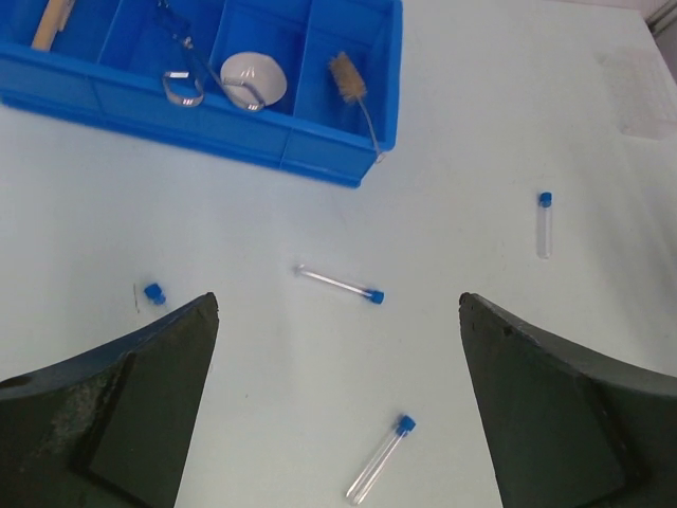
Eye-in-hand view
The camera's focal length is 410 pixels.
Is the small white round dish located at (257,69) within a radius of 800 millimetres around the gripper fingertips?
Yes.

How far should the end effector advance along its axis to be level with the thin brush located at (351,85)? Use mm.
326 millimetres.

Left or right: which way must the jaws travel to line up with the thin brush located at (351,85)?
Right.

